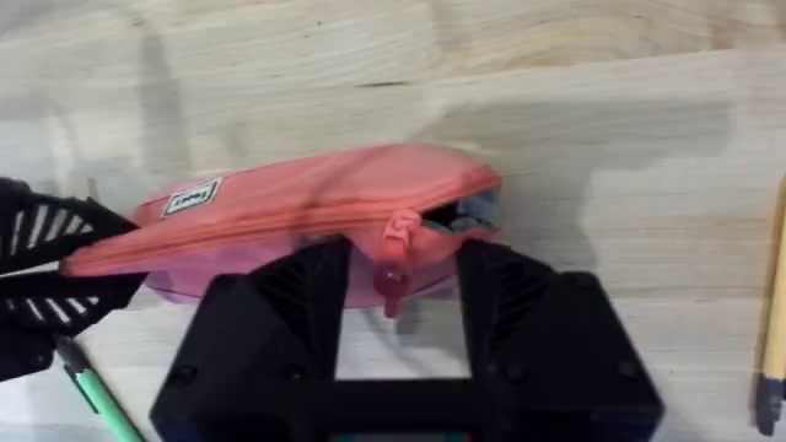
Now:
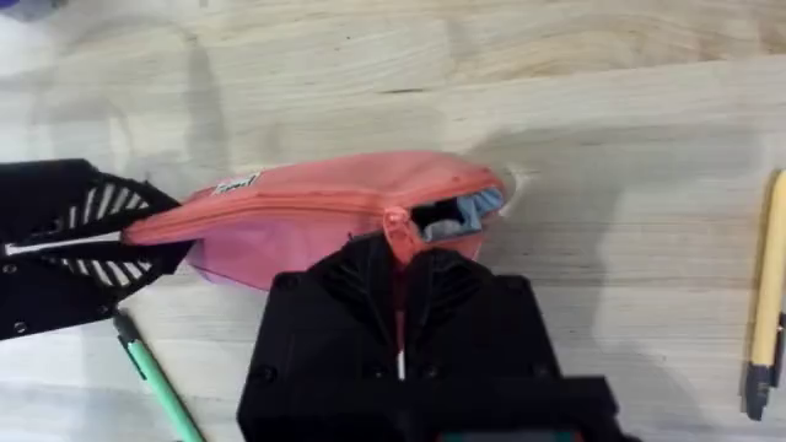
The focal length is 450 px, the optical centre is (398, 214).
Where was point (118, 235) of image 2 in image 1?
[56, 264]
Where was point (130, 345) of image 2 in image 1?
[79, 376]
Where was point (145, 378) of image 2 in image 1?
[98, 412]
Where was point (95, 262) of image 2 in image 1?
[27, 298]
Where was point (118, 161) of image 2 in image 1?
[59, 168]
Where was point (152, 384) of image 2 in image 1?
[106, 417]
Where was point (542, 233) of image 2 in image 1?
[540, 241]
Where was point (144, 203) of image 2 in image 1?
[86, 226]
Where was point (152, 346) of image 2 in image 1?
[106, 376]
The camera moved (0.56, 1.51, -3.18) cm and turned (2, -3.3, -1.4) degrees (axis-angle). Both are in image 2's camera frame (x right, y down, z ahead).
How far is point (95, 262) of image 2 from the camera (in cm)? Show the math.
In image 1: (27, 298)
Lens distortion: small
Corrected for the turn = (27, 298) rotated by (-2, 3.3, 1.4) degrees = (64, 302)
Disparity in y = 302 - 262 = 40 px
Pixels from centre = 302 - 214 = 88 px
Depth = (focal length * move down - pixels from centre * move ahead) / disparity = (450 * 1.51 - 88 * (-3.18)) / 40 = (679.5 - (-279.84)) / 40 = 959.34 / 40 = 24.0 cm
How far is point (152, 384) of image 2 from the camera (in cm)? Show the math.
In image 1: (106, 417)
Lens distortion: small
Corrected for the turn = (106, 417) rotated by (-2, 3.3, 1.4) degrees = (132, 422)
Disparity in y = 422 - 384 = 38 px
Pixels from centre = 422 - 214 = 208 px
Depth = (focal length * move down - pixels from centre * move ahead) / disparity = (450 * 1.51 - 208 * (-3.18)) / 38 = (679.5 - (-661.44)) / 38 = 1340.94 / 38 = 35.3 cm
